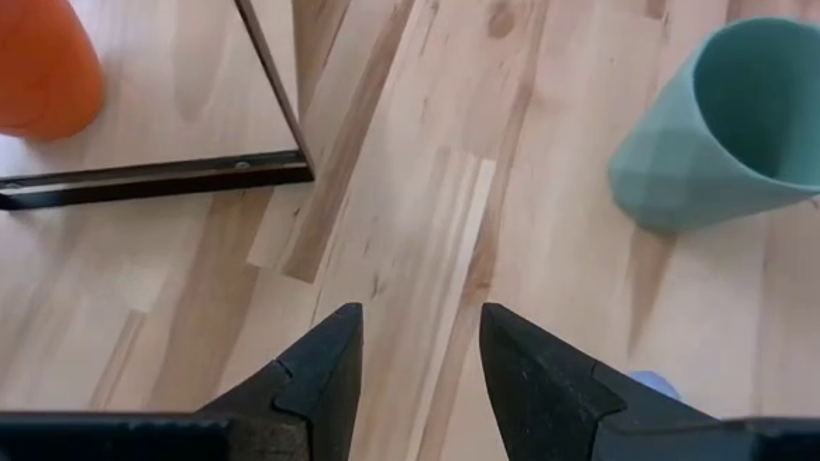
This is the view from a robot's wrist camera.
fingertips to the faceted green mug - 6.9 in.
